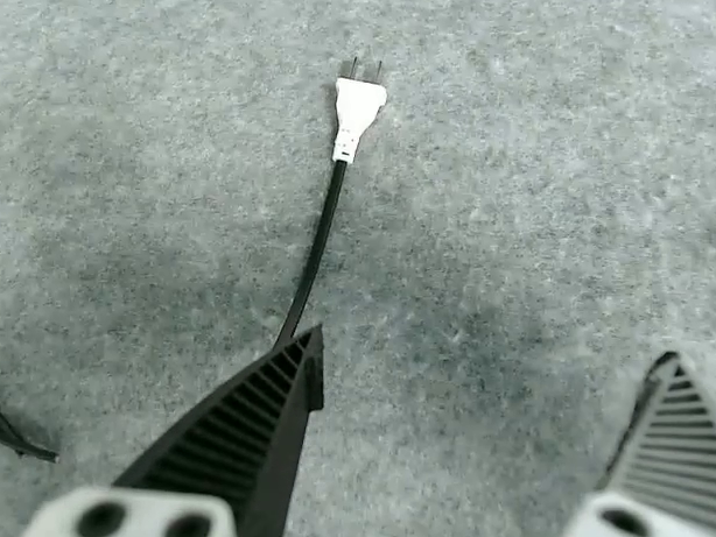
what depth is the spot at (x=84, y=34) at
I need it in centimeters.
Looks like 28.4 centimeters.

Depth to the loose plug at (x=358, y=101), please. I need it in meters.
Roughly 0.248 meters from the viewpoint.

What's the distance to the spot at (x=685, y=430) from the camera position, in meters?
0.086 meters or so.

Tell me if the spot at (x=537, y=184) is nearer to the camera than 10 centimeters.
No.

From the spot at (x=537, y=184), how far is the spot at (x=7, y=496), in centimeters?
The distance is about 26.8 centimeters.

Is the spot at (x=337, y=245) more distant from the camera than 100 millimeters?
Yes.

